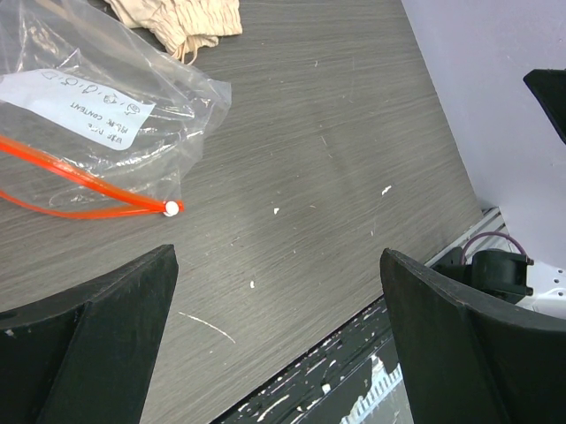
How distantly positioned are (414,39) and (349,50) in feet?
0.752

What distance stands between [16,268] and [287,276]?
0.300 meters

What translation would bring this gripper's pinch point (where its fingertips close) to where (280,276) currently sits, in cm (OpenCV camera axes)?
(-0.1, 6.7, 31.8)

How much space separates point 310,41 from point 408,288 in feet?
1.853

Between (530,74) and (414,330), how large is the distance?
0.330 metres

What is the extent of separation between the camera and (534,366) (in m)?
0.059

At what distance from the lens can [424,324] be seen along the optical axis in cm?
10.3

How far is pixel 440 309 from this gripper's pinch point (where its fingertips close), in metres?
0.073

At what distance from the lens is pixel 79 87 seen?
0.944 feet

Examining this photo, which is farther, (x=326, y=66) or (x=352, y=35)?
(x=352, y=35)

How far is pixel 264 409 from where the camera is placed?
0.419 m

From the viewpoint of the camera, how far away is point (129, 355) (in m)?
0.102

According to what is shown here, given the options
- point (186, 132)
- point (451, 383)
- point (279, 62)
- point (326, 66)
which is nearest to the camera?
point (451, 383)

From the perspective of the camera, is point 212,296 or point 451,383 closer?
point 451,383

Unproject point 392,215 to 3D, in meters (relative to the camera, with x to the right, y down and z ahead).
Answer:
(0.192, 0.003, 0.611)

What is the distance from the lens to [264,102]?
50.9cm

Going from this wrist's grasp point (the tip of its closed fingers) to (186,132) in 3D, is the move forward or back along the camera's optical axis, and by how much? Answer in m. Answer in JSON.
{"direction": "forward", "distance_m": 0.208}

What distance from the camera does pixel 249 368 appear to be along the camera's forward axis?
42.0 cm

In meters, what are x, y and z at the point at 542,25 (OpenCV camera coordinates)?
(0.479, -0.349, 0.635)

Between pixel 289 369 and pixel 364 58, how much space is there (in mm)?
558

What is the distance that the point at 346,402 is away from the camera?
481 millimetres

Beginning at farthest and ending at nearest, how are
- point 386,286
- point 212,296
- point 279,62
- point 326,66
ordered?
point 326,66
point 279,62
point 212,296
point 386,286

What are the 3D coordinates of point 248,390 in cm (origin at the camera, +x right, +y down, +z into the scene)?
(-4.1, 21.3, 41.4)

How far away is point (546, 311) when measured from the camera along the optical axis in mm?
495

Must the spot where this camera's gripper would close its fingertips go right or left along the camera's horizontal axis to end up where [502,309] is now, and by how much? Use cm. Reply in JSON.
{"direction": "right", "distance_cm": 5.4}

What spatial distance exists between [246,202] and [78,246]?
20.0cm

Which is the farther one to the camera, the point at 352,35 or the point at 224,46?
the point at 352,35
